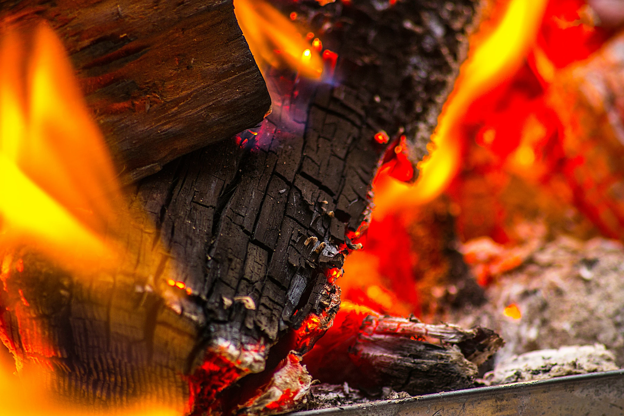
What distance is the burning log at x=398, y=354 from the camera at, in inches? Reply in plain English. In camera coordinates, the burning log at x=398, y=354 has a depth of 11.0 in.
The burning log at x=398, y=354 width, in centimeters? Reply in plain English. The width across the burning log at x=398, y=354 works out to 3.6 cm.
